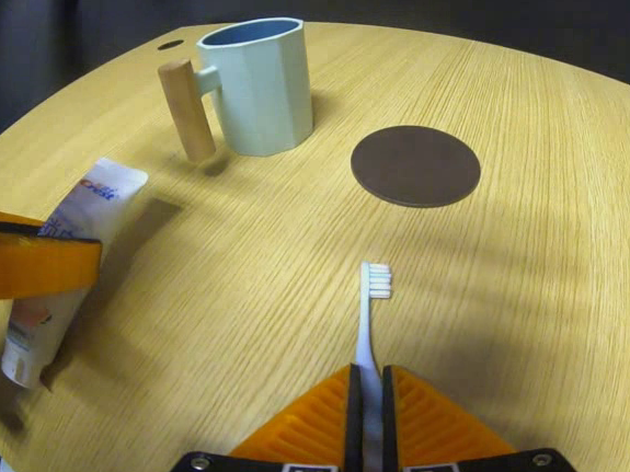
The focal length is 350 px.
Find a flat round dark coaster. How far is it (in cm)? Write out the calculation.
Pixel: (415, 165)
Edge pixels: (351, 166), (480, 166)
Size in pixels = 480 - 351 = 129 px
Actual size ~ 9.1 cm
Distance from the camera = focal length * actual size / size in pixels = 350 * 9.1 / 129 = 24.7 cm
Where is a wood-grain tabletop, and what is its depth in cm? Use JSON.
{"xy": [592, 278], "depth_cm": 17.0}
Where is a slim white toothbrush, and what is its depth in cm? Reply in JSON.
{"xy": [366, 343], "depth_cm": 14.9}
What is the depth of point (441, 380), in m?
0.138
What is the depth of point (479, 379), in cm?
13.7
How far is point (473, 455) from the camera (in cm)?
7.4
